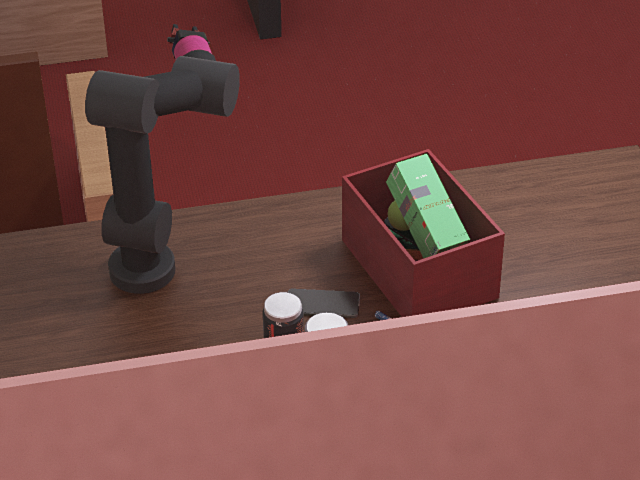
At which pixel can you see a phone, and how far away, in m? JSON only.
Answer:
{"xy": [328, 302], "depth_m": 3.171}

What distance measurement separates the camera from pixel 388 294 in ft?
10.43

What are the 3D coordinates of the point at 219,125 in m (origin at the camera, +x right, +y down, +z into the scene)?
(-0.309, -0.352, 4.899)

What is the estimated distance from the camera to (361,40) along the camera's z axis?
5.25 m

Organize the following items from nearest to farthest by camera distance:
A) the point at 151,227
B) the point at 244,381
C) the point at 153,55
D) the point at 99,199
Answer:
the point at 244,381 → the point at 151,227 → the point at 99,199 → the point at 153,55

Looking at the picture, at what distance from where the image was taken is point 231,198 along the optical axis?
4631 millimetres

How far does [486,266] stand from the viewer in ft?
10.21

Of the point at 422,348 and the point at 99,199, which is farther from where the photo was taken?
the point at 99,199

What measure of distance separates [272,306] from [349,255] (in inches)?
13.41

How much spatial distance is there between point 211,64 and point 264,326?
51.4 centimetres

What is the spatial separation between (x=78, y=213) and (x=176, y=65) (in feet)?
5.25

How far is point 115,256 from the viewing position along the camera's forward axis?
3.24m

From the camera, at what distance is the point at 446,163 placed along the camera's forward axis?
4.75 m

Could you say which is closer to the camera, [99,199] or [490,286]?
[490,286]

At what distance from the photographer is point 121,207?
3.10 metres

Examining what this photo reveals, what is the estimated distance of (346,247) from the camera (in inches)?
130.27

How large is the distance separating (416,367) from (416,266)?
1.849 feet

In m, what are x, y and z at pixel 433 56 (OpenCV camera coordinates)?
(0.368, -0.595, 5.171)
